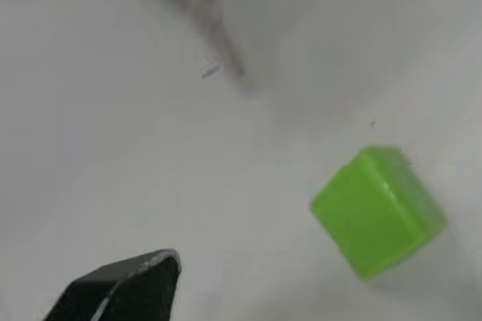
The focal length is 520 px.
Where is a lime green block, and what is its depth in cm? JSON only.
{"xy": [377, 209], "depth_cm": 13.8}
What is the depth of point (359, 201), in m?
0.141
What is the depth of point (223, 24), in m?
0.171
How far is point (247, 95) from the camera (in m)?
0.166
